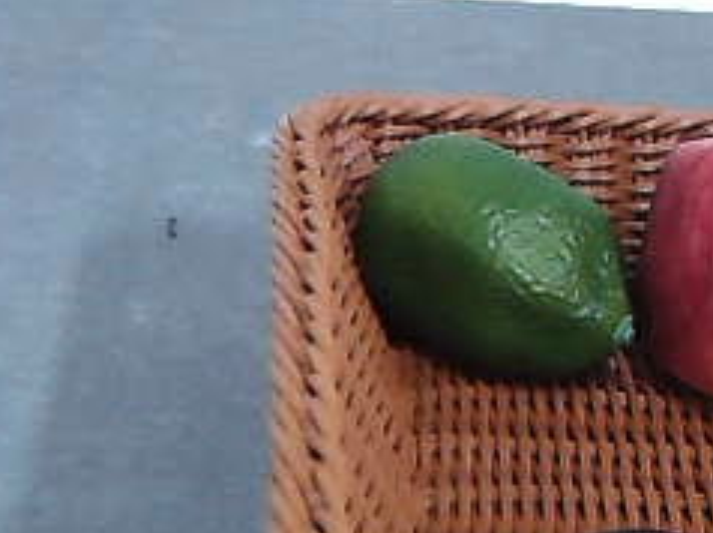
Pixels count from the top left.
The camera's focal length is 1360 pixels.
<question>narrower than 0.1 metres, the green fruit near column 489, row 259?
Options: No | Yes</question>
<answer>Yes</answer>
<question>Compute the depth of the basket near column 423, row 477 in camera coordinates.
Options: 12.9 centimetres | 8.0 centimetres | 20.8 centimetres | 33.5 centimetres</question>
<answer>33.5 centimetres</answer>
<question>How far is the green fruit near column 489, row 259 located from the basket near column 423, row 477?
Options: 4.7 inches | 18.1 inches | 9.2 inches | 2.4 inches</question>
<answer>2.4 inches</answer>
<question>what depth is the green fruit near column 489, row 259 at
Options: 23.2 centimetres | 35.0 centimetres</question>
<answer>35.0 centimetres</answer>
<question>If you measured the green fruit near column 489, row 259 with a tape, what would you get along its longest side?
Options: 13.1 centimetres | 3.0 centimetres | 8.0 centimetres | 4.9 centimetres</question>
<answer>8.0 centimetres</answer>
